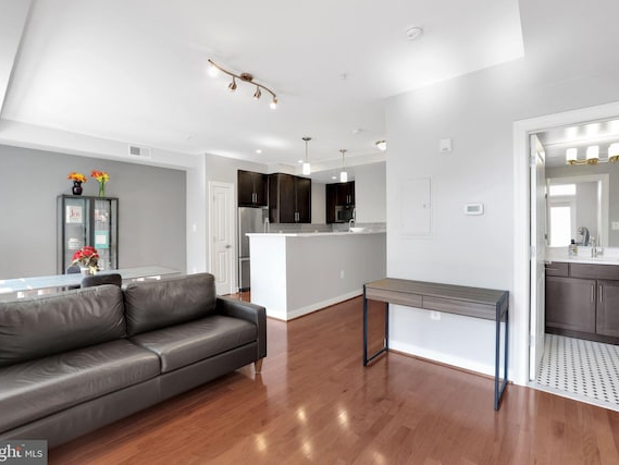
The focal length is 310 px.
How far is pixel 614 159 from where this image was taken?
11.0 ft

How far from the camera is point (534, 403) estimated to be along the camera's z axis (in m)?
2.24

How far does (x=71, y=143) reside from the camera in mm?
4525

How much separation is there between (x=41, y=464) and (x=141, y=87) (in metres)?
3.02

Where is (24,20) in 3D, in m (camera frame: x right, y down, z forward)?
(-1.68, -1.25, 1.90)

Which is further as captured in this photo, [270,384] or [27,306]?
[270,384]

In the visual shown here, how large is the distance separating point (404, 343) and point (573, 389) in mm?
1367

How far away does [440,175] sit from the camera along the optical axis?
2935 mm

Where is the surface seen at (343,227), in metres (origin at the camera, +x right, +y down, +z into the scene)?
(0.87, -0.14, 7.93)

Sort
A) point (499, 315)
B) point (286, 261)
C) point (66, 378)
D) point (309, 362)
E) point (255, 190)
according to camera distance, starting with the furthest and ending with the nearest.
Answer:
1. point (255, 190)
2. point (286, 261)
3. point (309, 362)
4. point (499, 315)
5. point (66, 378)

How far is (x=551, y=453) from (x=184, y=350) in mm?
2380

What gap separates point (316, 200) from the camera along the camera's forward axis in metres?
7.71

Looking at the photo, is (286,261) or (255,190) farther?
(255,190)

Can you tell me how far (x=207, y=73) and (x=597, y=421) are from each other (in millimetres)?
3990

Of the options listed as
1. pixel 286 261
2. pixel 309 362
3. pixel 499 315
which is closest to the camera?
pixel 499 315

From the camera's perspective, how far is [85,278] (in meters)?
3.05

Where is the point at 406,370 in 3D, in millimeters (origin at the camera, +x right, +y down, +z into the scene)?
(882, 1254, 2799)

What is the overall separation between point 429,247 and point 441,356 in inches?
41.1

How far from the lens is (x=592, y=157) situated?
11.6 ft

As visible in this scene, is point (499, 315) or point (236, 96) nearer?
point (499, 315)

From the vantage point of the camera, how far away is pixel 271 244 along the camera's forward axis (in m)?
4.43

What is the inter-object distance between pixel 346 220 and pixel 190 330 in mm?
5585

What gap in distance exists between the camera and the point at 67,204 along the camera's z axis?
15.4ft
